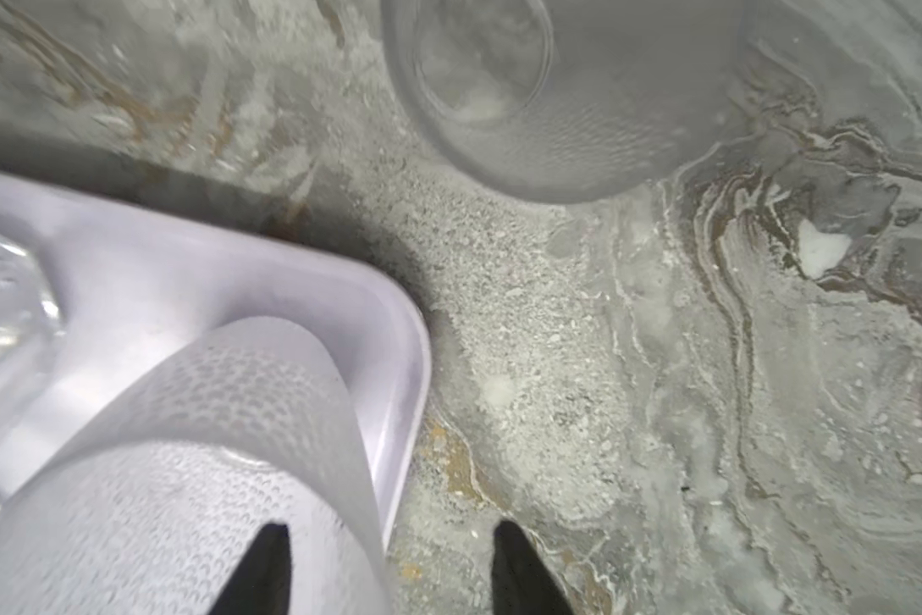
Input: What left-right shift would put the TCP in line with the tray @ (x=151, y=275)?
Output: It comes to 0.081 m to the left.
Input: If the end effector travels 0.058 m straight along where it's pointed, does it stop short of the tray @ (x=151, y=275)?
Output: Yep
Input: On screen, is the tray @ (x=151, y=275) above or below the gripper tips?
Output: The tray @ (x=151, y=275) appears above the gripper tips in the photo.
